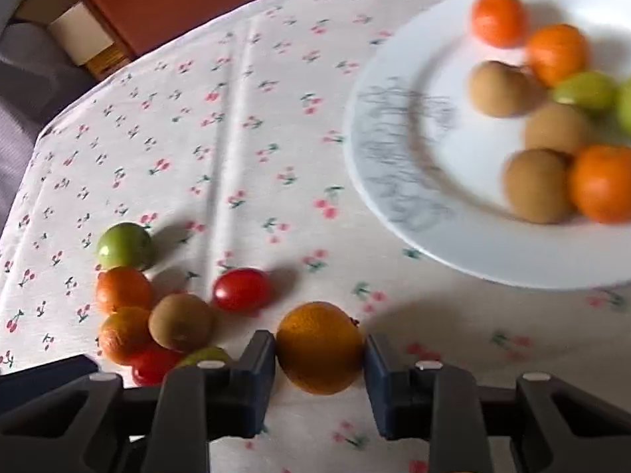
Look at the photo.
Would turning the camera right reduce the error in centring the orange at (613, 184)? yes
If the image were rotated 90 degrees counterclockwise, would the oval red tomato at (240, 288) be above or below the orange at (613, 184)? below
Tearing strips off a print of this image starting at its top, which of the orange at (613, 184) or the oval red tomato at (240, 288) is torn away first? the orange
